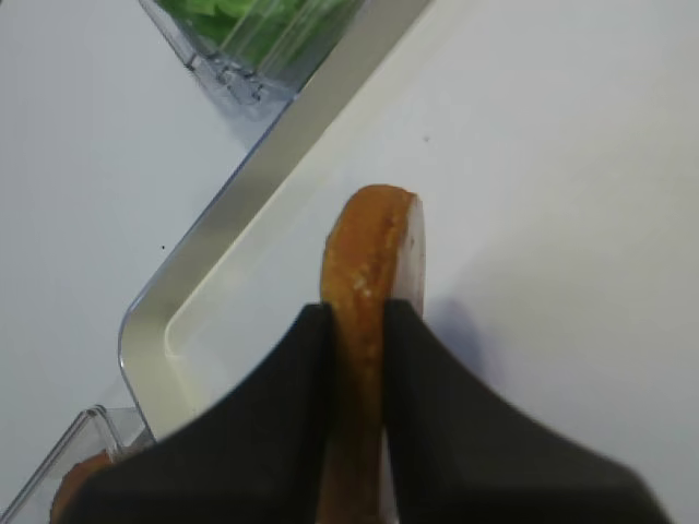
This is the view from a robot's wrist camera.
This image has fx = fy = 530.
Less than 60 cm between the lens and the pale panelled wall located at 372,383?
Not in the image
Depth comparison between pixel 205,343 and pixel 289,334: which is farther?
pixel 205,343
Camera distance of the tray located at 261,180 in centimeters? Number only.
28.6
